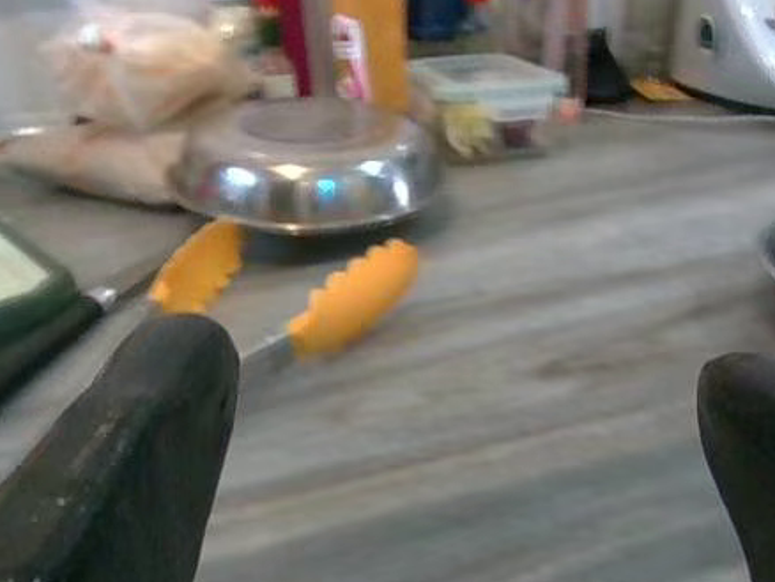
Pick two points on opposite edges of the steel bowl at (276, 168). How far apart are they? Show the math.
True size ≈ 16.5 cm
Edges: (170, 174), (437, 159)
Apparent size = sqrt((437 - 170)^2 + (174 - 159)^2) = 267 px
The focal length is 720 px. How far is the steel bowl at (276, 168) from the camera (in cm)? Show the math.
Distance from the camera = focal length * true size / apparent size = 720 * 16.5 / 267 = 44.5 cm
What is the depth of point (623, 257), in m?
0.40
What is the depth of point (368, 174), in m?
0.41
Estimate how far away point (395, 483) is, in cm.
24.5
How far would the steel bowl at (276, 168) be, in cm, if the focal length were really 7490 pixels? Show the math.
Distance from the camera = focal length * true size / apparent size = 7490 * 16.5 / 267 = 462.9 cm
